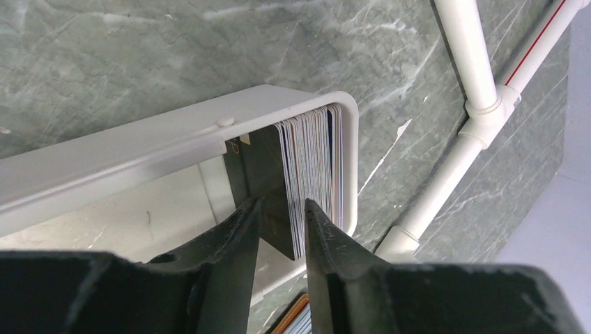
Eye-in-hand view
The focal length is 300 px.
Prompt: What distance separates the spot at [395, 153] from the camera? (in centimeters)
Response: 28.6 centimeters.

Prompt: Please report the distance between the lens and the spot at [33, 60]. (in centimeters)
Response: 11.8 centimeters.

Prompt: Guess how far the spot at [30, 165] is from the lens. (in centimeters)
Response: 11.1 centimeters.

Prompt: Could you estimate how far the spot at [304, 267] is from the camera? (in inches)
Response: 6.8 inches.

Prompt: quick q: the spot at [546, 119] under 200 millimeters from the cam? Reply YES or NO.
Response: NO.

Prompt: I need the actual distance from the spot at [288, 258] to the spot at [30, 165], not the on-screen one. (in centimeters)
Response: 12.6 centimeters.

